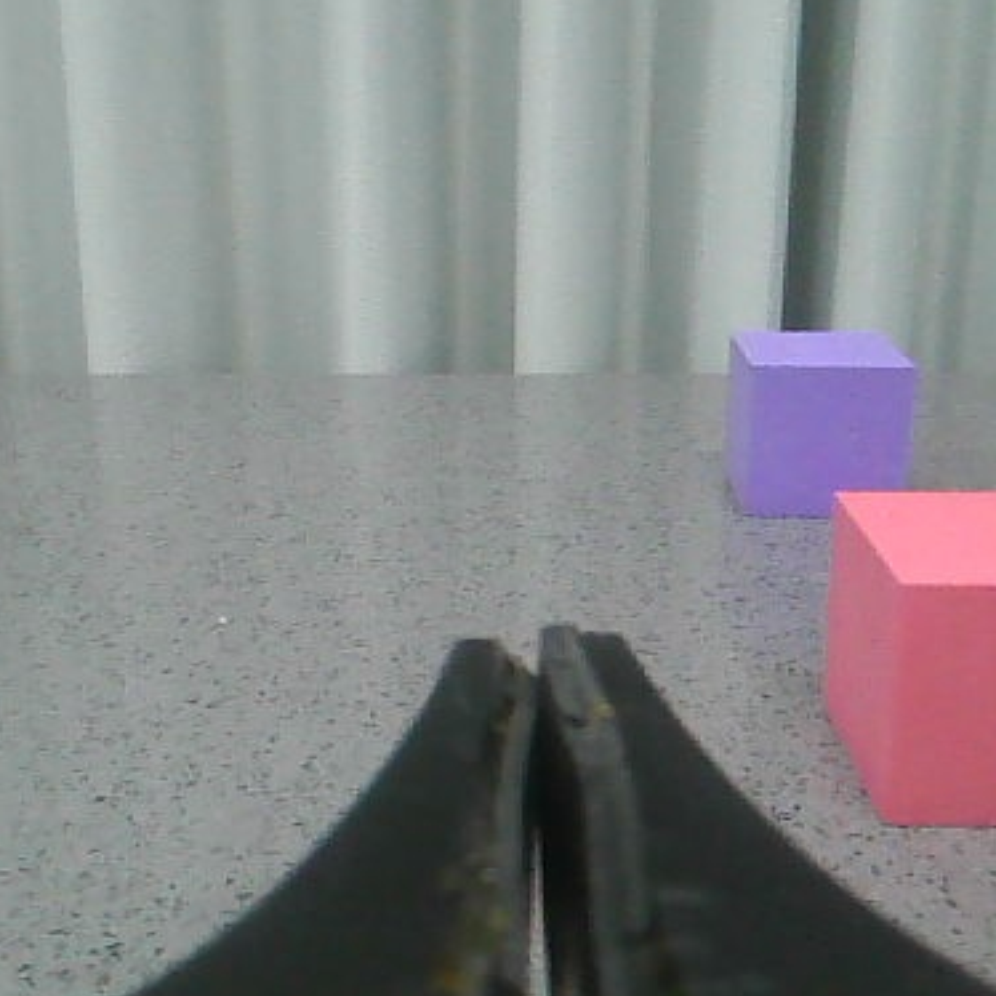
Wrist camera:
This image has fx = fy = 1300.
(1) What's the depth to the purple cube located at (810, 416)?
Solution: I'd say 483 millimeters.
